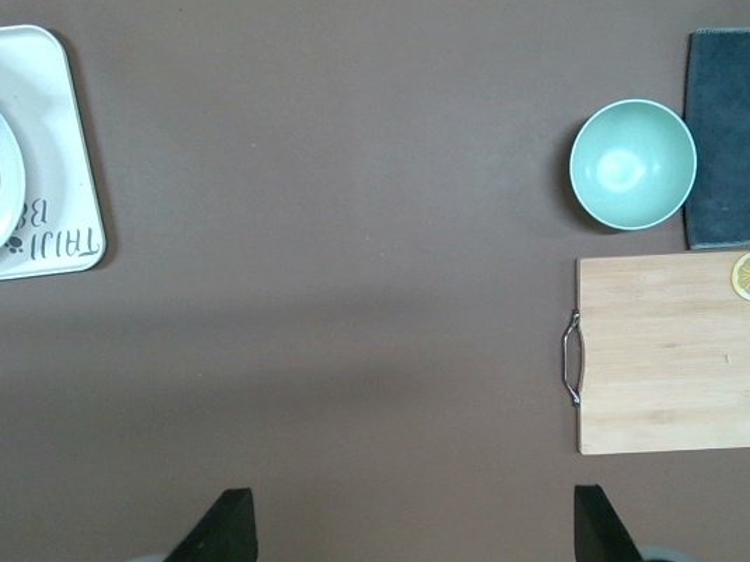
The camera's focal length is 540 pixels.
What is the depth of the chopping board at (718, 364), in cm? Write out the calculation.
Real size ≈ 23.7 cm
Edges: (714, 251), (722, 447)
Size in pixels = √((722 − 714)² + (447 − 251)²) = 196 px
Depth = focal length × real size / size in pixels = 540 × 23.7 / 196 = 65.3 cm
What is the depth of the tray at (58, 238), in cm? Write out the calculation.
Real size ≈ 25.8 cm
Edges: (53, 37), (53, 273)
Size in pixels = 273 − 37 = 236 px
Depth = focal length × real size / size in pixels = 540 × 25.8 / 236 = 59.0 cm
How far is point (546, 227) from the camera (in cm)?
62.0
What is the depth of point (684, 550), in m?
0.677
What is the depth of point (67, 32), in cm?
58.6
